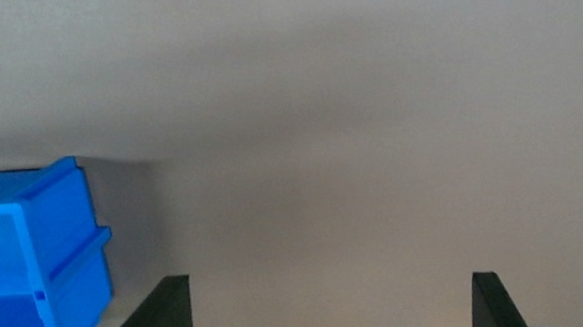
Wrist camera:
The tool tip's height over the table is 49.2 centimetres.
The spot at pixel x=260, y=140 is 0.0 centimetres above the table.
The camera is 63.3 centimetres above the table.
